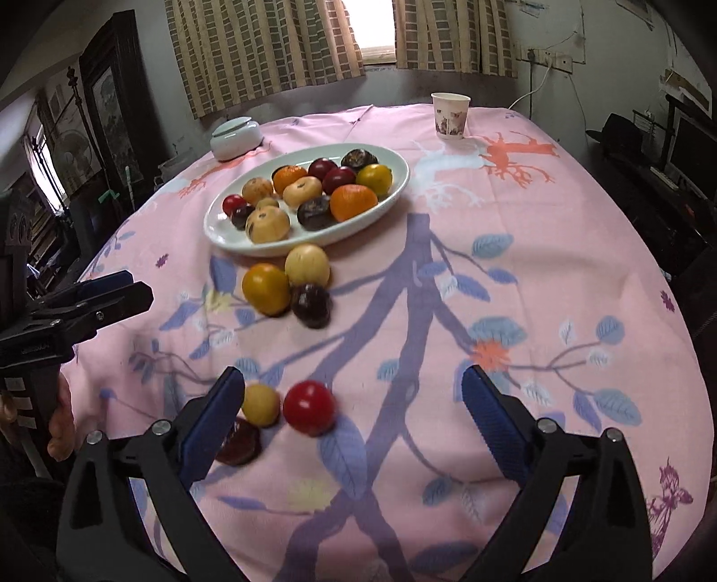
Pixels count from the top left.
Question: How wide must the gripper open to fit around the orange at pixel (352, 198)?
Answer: approximately 0.043 metres

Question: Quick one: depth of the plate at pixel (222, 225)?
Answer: approximately 0.308 metres

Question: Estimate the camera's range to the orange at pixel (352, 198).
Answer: approximately 0.243 metres

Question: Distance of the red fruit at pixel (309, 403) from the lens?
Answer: approximately 0.138 metres

